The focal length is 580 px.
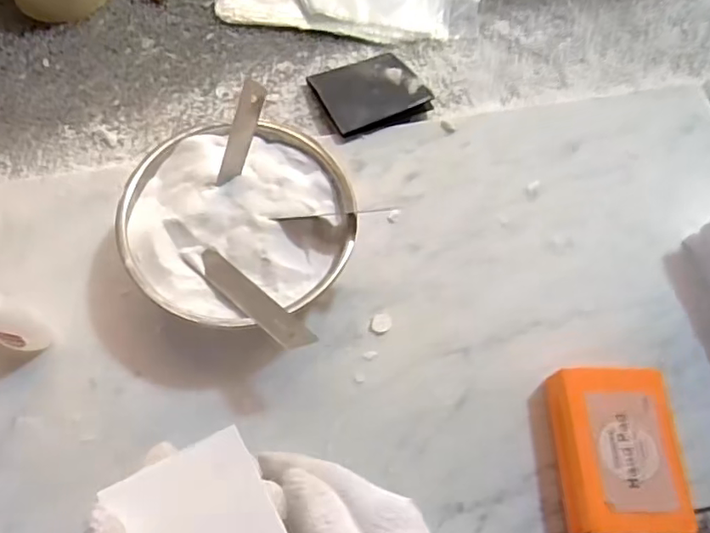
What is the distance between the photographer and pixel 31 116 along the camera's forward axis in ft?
1.514

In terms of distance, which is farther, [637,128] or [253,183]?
[637,128]

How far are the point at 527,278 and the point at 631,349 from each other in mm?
79

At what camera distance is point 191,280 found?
13.71 inches

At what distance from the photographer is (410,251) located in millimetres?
421

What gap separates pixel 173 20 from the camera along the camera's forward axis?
1.692ft

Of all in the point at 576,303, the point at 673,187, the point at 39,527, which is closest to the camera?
the point at 39,527

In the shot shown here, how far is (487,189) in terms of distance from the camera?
454 millimetres

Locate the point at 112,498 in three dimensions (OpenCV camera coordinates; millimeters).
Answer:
(-117, 112, 267)

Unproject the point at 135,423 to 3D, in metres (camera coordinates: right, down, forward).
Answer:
(-0.138, 0.099, 0.351)

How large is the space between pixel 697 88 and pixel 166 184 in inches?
17.21

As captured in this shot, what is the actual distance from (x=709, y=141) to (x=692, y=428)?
0.233 meters

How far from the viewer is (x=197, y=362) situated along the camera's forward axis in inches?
14.61

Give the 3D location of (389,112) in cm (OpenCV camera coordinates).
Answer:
(2.5, -11.7, 46.2)

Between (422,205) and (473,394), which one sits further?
(422,205)

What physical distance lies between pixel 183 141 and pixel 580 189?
29.2 cm

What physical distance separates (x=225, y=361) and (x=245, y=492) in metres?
0.111

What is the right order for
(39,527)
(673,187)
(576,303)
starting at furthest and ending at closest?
(673,187) > (576,303) > (39,527)

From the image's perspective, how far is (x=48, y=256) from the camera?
0.396 m

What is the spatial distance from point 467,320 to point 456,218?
80 mm

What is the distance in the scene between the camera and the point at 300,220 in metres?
0.377

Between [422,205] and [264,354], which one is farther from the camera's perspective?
[422,205]

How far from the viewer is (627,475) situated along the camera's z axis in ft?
1.109
